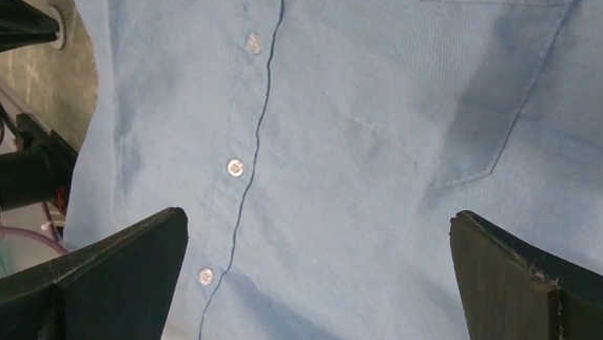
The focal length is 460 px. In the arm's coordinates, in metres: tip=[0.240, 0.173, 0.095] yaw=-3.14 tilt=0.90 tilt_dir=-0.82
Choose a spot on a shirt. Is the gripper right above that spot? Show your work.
Shirt: pixel (378, 69)
Spot straight below the gripper: (433, 170)
Offset right in the image ≈ -0.031 m
Offset up in the image ≈ 0.043 m
Image right, in the arm's axes = (cos(yaw), sin(yaw)) = (cos(-3.14), sin(-3.14)) = (-1.000, -0.002)
Image up, in the arm's axes = (-sin(yaw), cos(yaw)) = (0.002, -1.000)
Move = offset right × image right + offset up × image up = -0.031 × (-1.000, -0.002) + 0.043 × (0.002, -1.000) = (0.031, -0.043) m
Goal = tip + move = (0.240, 0.173) + (0.031, -0.043) = (0.271, 0.130) m
Distance to move = √(0.031² + (-0.043)²) = 0.053 m
Lined up (within 0.02 m)? 0.053 ≥ 0.02, so no
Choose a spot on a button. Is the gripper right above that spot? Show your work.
Button: pixel (236, 166)
Spot straight below the gripper: (433, 170)
Offset right in the image ≈ -0.146 m
Offset up in the image ≈ -0.025 m
Image right, in the arm's axes = (cos(yaw), sin(yaw)) = (cos(-3.14), sin(-3.14)) = (-1.000, -0.002)
Image up, in the arm's axes = (-sin(yaw), cos(yaw)) = (0.002, -1.000)
Move = offset right × image right + offset up × image up = -0.146 × (-1.000, -0.002) + (-0.025) × (0.002, -1.000) = (0.146, 0.025) m
Goal = tip + move = (0.240, 0.173) + (0.146, 0.025) = (0.386, 0.198) m
Distance to move = √(0.146² + 0.025²) = 0.148 m
Lined up (within 0.02 m)? 0.148 ≥ 0.02, so no
